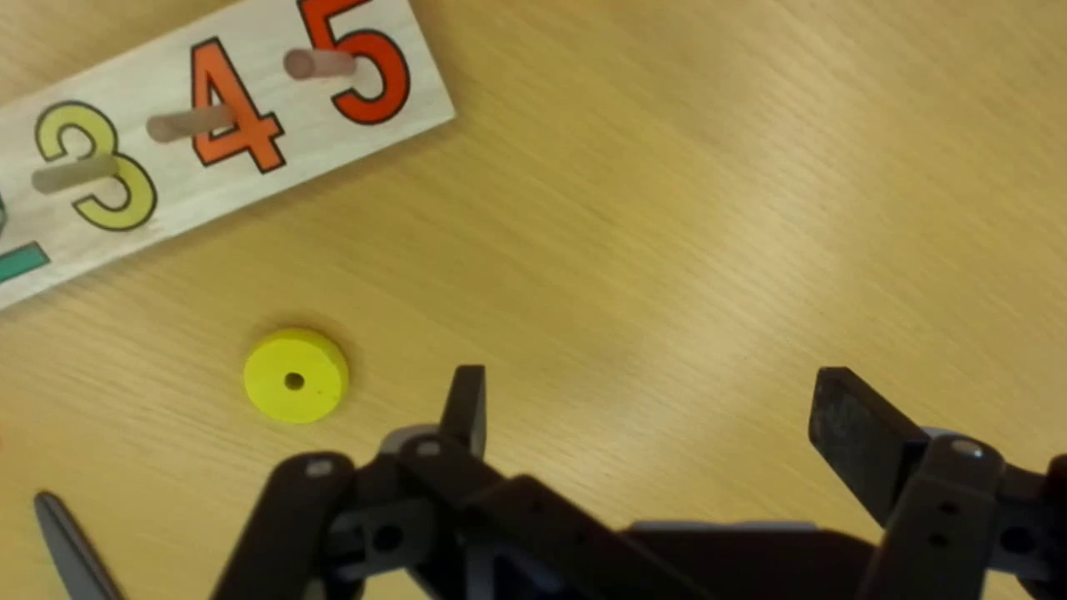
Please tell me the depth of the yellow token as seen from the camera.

Roughly 22.3 cm

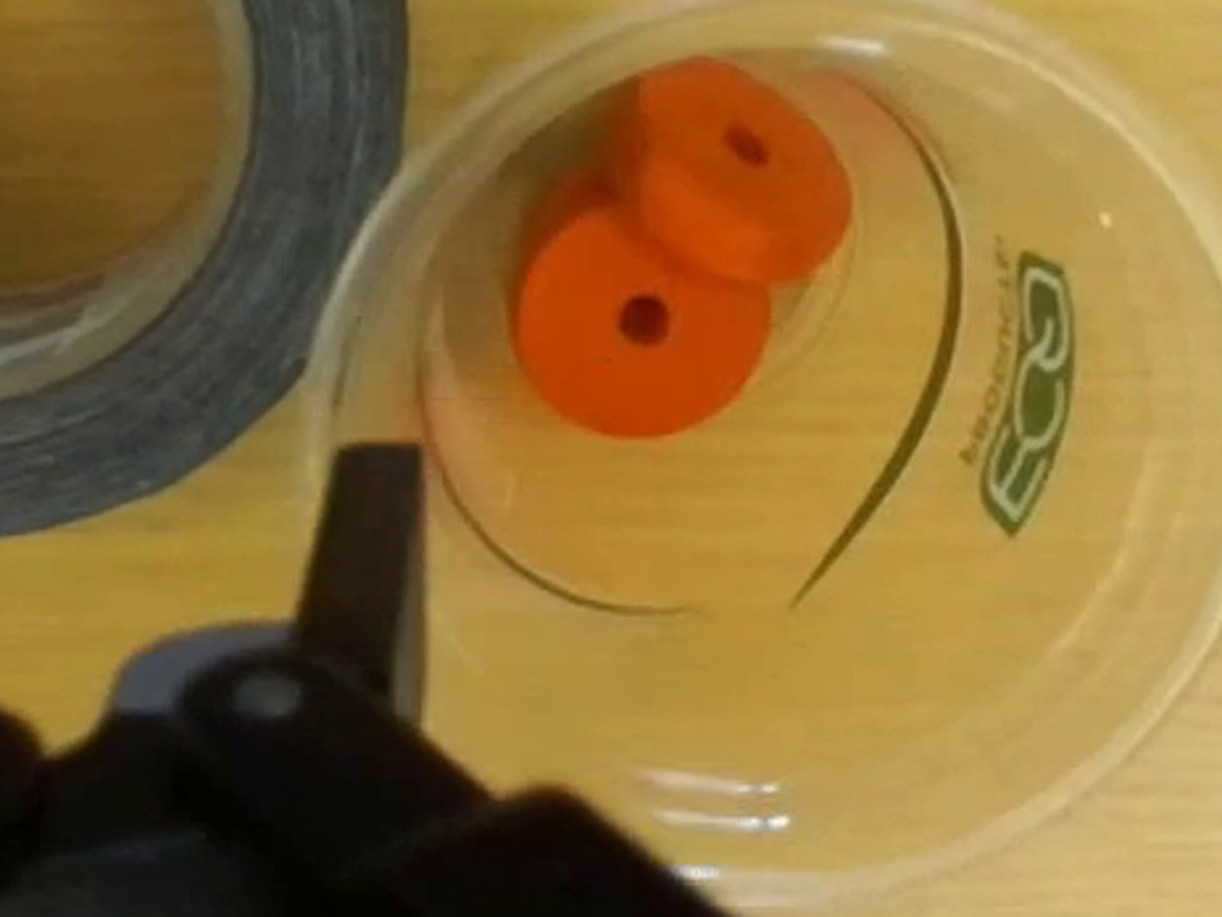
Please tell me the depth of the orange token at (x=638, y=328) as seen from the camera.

Roughly 26.8 cm

